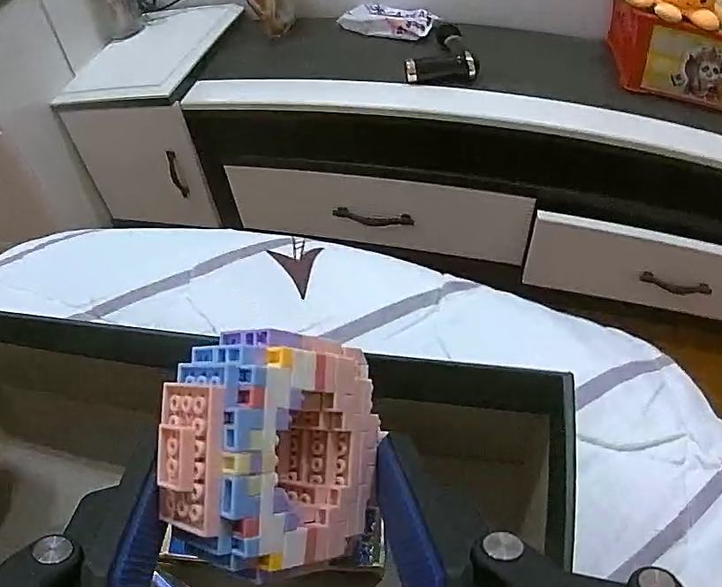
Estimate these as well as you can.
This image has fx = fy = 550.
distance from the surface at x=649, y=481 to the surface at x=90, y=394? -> 19.6 centimetres
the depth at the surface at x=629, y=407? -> 17.7 centimetres
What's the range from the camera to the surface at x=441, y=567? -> 7.4 centimetres
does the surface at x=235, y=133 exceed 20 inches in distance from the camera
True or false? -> true
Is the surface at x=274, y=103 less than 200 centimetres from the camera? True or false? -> true
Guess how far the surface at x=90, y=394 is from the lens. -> 17.4 centimetres
